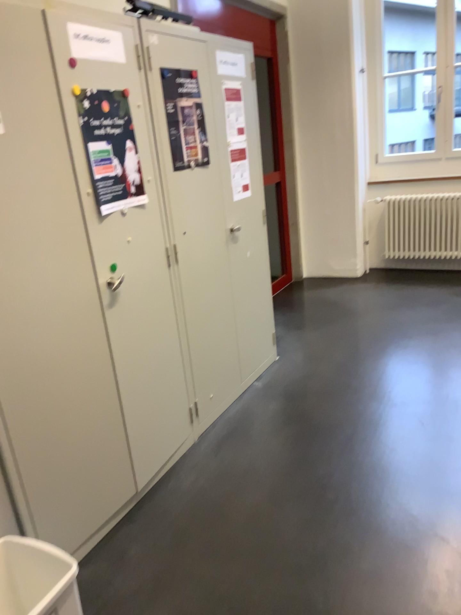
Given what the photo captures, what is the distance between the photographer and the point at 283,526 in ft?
6.30

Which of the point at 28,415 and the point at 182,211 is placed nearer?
the point at 28,415

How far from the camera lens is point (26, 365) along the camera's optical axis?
161 cm

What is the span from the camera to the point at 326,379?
3.05 metres

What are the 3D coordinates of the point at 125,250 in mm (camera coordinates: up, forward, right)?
(198, 1984, -407)

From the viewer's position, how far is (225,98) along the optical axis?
262 cm

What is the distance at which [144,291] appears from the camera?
2.12 meters

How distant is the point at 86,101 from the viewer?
1759mm

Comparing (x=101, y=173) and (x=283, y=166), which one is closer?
(x=101, y=173)

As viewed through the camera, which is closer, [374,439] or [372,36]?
[374,439]

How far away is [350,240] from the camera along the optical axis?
4.94 metres

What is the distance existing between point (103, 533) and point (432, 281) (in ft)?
12.0

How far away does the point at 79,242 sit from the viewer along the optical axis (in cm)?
177

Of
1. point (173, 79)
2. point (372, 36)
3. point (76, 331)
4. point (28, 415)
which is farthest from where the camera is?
point (372, 36)

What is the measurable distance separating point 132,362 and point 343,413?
1.20 meters

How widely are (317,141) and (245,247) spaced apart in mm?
2322

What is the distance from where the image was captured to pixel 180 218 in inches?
92.1

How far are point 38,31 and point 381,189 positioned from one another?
392 centimetres

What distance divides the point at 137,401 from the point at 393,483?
3.62 feet

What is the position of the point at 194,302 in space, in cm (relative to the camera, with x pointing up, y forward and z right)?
(-1, 249, -17)

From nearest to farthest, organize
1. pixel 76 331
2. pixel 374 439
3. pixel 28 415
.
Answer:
pixel 28 415 < pixel 76 331 < pixel 374 439

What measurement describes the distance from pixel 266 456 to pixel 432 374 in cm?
117

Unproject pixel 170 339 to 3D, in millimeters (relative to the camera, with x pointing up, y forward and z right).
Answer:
(-173, 2320, -268)
